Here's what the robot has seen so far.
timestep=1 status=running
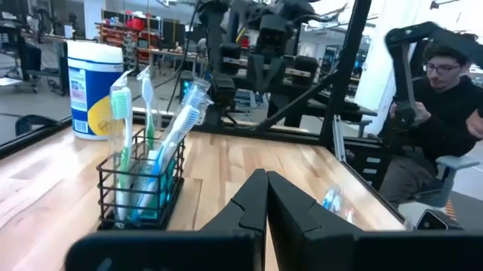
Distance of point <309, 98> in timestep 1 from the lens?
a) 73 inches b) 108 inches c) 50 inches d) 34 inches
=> d
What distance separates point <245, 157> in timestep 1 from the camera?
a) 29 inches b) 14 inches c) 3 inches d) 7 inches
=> a
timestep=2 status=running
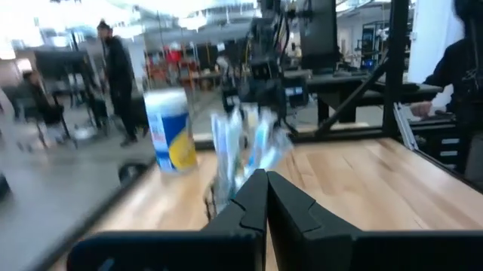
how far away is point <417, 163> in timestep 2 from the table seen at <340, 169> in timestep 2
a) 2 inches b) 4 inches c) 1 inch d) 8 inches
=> d
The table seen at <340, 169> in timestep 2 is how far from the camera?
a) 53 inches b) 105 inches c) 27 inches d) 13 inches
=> c
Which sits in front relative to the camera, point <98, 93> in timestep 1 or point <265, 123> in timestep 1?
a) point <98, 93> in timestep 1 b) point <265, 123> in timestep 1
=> a
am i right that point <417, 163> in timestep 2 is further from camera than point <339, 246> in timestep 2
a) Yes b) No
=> a
